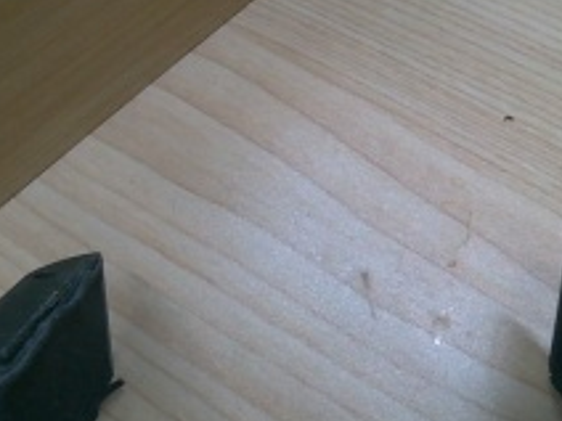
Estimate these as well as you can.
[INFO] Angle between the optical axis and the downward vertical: 32 degrees
